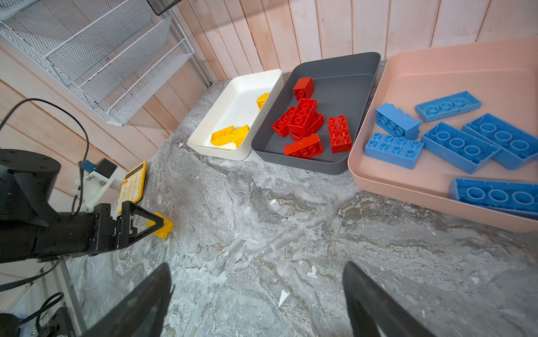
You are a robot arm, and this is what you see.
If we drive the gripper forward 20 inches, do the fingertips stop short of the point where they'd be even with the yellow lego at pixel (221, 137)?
no
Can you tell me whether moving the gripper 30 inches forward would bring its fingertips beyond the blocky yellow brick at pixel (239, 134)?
yes
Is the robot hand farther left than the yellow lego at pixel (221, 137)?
no
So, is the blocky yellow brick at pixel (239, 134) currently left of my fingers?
yes
